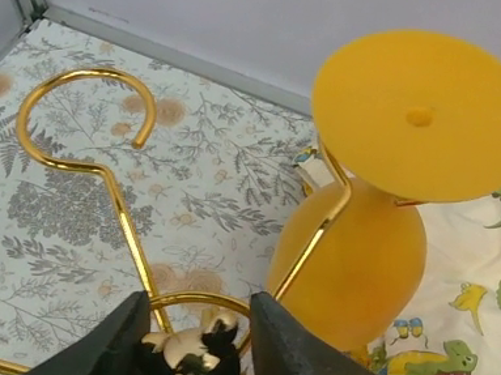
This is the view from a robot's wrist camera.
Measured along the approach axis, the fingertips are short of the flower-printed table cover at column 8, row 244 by 9.3 inches.
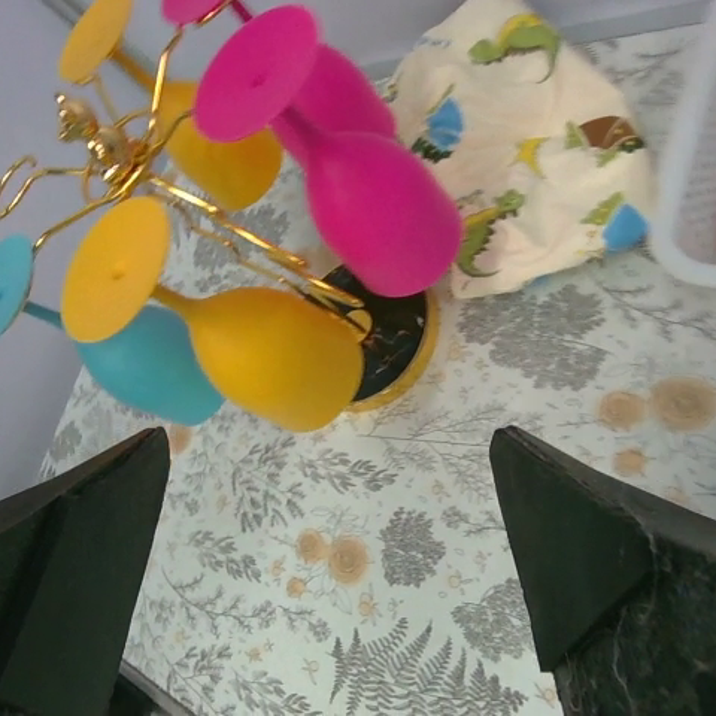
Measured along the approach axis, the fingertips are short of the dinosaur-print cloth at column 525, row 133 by 15.5 inches.
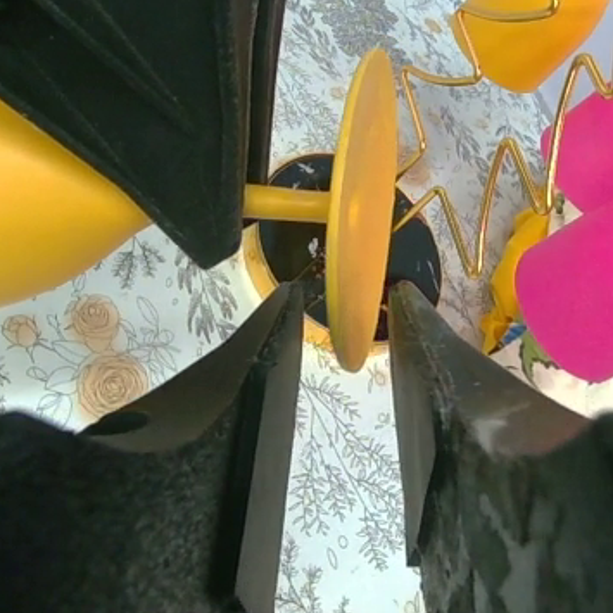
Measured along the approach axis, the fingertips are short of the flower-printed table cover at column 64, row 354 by 3.6 inches.
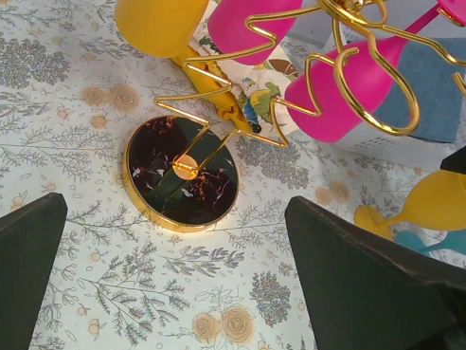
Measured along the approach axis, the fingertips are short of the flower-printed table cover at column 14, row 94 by 10.0 inches.
